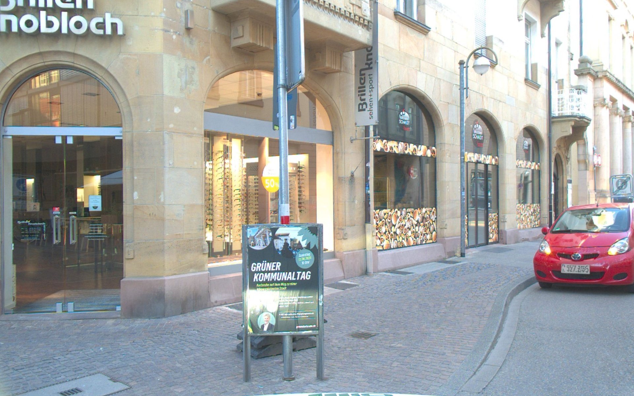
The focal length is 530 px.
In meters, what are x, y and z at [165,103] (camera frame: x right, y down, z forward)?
(-1.89, -1.12, 6.71)

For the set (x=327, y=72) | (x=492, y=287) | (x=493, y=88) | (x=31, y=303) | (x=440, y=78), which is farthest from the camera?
(x=493, y=88)

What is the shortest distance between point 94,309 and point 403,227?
6.80 metres

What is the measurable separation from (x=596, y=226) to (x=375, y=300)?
214 inches

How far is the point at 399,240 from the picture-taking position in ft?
37.8

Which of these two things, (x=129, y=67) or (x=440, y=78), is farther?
(x=440, y=78)

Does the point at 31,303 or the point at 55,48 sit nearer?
the point at 55,48

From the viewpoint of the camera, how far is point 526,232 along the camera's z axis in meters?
17.5

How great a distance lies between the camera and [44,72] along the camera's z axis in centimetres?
687

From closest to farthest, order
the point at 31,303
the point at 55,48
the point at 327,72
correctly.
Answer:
1. the point at 55,48
2. the point at 31,303
3. the point at 327,72

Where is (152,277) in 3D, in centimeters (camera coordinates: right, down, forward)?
(-205, 95, 671)

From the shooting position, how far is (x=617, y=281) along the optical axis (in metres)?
8.48

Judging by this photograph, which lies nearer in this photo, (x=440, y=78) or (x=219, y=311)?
(x=219, y=311)

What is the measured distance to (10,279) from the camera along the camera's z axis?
23.2 ft

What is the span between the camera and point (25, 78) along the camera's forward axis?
6.67 meters

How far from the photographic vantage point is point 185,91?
7000 mm

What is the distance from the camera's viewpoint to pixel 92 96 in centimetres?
914

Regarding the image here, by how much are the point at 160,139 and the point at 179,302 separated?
1974mm

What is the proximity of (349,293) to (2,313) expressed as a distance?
4.72m

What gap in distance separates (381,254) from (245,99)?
4204mm

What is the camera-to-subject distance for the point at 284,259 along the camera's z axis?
14.8 feet

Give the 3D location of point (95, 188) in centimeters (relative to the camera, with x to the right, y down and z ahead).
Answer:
(-803, -34, 1944)

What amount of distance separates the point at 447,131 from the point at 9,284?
967cm
